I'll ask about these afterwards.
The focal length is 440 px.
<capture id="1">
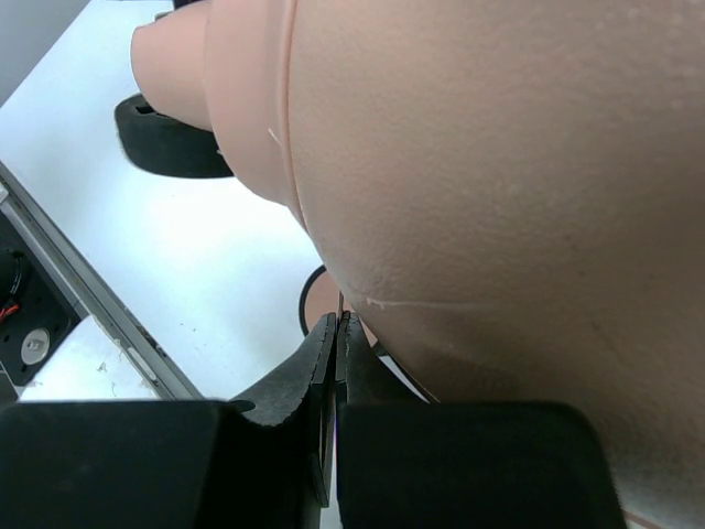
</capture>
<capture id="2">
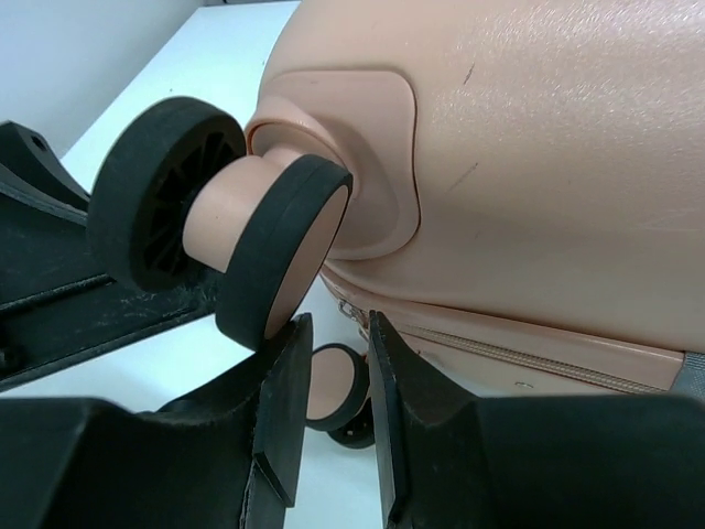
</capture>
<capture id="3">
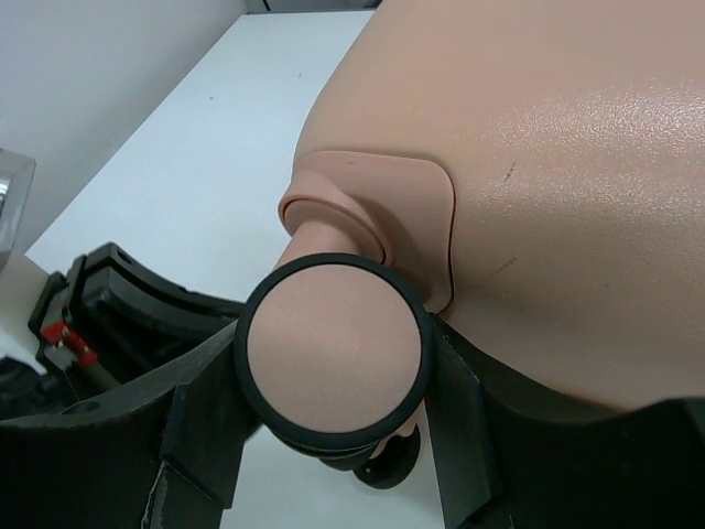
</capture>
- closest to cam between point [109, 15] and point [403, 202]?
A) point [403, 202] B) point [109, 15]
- A
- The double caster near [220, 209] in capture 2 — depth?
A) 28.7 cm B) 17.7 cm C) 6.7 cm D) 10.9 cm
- D
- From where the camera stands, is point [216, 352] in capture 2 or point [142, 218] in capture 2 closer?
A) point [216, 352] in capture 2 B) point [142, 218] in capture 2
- B
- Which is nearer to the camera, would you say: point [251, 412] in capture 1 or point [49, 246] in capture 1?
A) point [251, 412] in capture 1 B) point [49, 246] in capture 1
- A
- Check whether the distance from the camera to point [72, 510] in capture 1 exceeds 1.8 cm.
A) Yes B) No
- A
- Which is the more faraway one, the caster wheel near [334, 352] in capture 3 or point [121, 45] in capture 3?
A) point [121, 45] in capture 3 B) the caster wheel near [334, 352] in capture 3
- A
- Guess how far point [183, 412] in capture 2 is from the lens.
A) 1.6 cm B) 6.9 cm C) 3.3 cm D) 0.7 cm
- B
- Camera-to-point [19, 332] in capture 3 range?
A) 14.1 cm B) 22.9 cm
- A
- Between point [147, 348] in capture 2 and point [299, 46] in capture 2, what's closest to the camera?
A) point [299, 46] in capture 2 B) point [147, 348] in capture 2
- A
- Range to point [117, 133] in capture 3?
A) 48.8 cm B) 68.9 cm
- B
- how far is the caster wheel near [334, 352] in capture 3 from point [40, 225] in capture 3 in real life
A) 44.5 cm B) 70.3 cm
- B
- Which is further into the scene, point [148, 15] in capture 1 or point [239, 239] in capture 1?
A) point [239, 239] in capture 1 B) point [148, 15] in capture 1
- B
